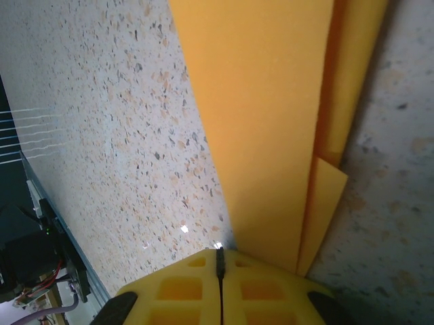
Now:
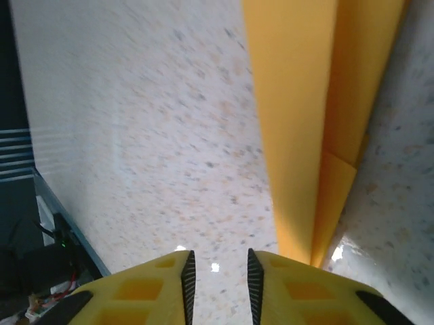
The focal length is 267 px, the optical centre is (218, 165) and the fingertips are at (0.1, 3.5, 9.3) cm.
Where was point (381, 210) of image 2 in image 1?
[370, 241]
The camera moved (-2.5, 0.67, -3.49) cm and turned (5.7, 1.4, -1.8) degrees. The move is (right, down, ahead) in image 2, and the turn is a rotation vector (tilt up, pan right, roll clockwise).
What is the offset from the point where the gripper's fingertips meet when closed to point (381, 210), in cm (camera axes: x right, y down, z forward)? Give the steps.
Match in image 1: (370, 241)
Lens distortion: small
With the camera's turn undone = (370, 241) rotated by (-5.7, -1.4, 1.8) degrees = (364, 274)
Disparity in y = 274 − 210 = 64 px
Pixels from centre = 274 − 165 = 109 px
Depth = (focal length × move down − pixels from centre × move ahead) ÷ disparity = (267 × 0.67 − 109 × (-3.49)) ÷ 64 = (178.89 − (-380.41)) ÷ 64 = 559.3 ÷ 64 = 8.7 cm
Right of the camera = (x − centre x) × depth ÷ focal length = (381 − 218) × 8.7 ÷ 267 = 5.3 cm
Down from the camera = (y − centre y) × depth ÷ focal length = (210 − 165) × 8.7 ÷ 267 = 1.5 cm
Offset = (right, down, depth) − fingertips = (5.3, 1.5, 8.7) − (0.1, 3.5, 9.3) = (5.2, -2.0, -0.6) cm
Between the fingers? no
